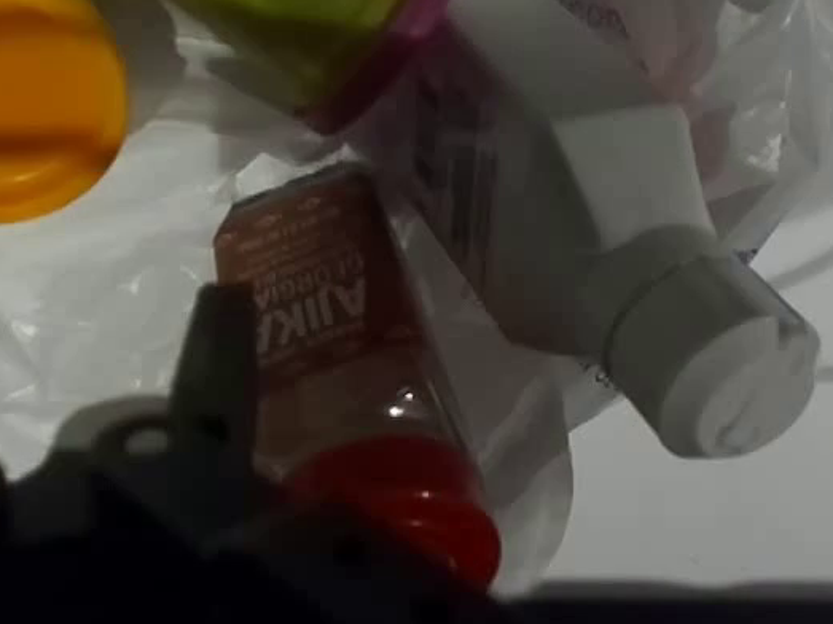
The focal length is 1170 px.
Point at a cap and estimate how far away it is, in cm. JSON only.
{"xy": [709, 360], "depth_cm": 16.9}
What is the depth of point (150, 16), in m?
0.256
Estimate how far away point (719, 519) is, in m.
0.401
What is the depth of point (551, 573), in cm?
40.3
